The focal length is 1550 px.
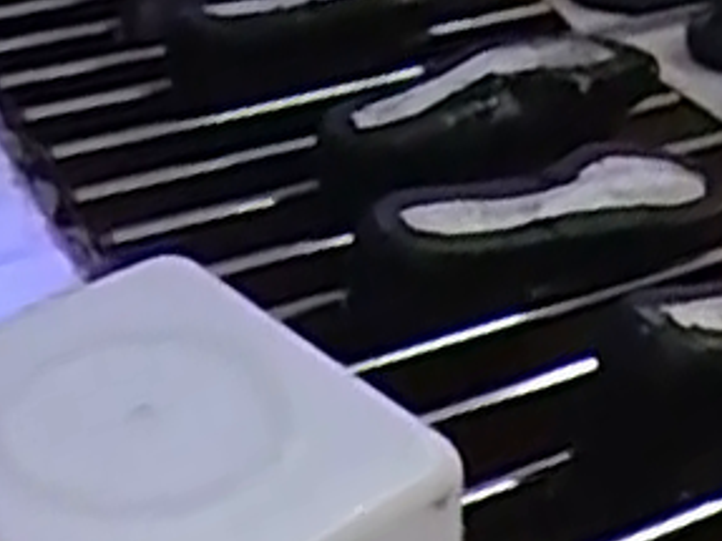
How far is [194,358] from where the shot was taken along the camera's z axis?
1.527 feet

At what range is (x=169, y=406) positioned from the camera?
45.2 centimetres

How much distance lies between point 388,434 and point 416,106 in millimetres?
521

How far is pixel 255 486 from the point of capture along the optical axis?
42.5 cm

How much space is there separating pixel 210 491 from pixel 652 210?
1.588ft

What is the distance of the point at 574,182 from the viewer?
0.845 metres

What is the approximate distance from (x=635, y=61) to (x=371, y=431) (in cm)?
60.9

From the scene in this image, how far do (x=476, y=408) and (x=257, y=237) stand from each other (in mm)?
231

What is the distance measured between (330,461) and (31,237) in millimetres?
435

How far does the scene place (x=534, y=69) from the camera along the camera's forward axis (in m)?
0.955

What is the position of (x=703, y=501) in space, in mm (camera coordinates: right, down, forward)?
(159, 108, 721)

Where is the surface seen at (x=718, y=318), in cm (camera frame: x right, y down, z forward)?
(16.2, 2.2, 70.2)

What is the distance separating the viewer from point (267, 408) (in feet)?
1.447

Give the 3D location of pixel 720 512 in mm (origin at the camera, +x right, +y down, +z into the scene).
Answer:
(167, 112, 720)

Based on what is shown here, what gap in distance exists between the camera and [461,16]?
1132 mm

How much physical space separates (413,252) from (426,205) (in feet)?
0.084

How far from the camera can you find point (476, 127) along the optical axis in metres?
0.930

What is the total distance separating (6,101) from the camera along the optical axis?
3.440ft
